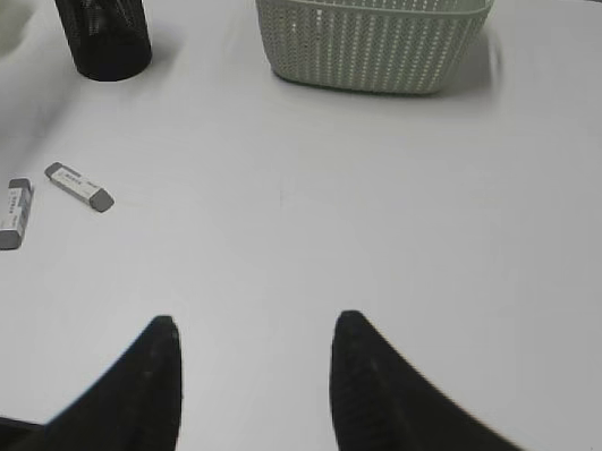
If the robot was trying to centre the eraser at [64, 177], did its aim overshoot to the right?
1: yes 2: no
1
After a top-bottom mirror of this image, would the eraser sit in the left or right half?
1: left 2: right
1
